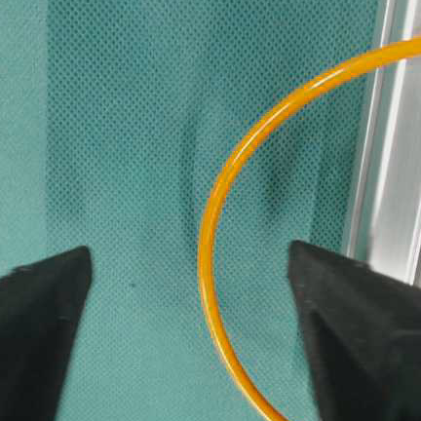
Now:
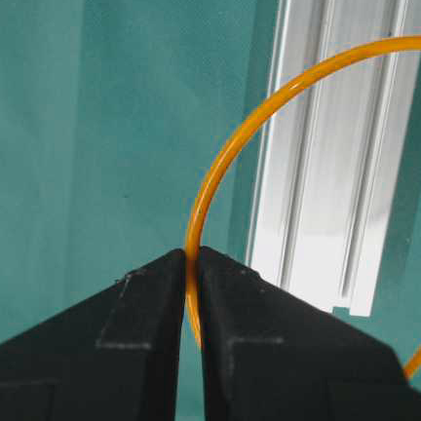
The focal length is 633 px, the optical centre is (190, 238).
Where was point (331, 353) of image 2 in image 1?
on the gripper
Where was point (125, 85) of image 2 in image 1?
[133, 140]
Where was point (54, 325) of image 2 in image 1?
on the gripper
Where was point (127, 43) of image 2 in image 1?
[134, 75]
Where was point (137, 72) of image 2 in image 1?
[152, 120]
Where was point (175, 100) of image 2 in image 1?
[213, 162]
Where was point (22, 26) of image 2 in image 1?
out of view
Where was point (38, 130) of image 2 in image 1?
[3, 209]
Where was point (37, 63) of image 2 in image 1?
out of view
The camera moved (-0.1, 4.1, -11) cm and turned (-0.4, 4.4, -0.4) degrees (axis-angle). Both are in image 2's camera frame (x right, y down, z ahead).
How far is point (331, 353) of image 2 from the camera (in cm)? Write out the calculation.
In image 1: it moves with the camera, so can't triangulate
Estimated depth ≈ 8.3 cm
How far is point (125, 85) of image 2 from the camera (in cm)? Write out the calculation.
In image 1: (133, 140)
Lens distortion: small
With the camera's turn undone = (133, 140) rotated by (0.4, -4.4, 0.4) degrees = (84, 134)
Disparity in y = 134 − 85 = 49 px
Pixels from centre = 134 − 238 = -104 px
Depth = (focal length × move down − pixels from centre × move ahead) ÷ disparity = (633 × 4.1 − (-104) × (-11)) ÷ 49 = (2595.3 − 1144) ÷ 49 = 1451.3 ÷ 49 = 29.6 cm
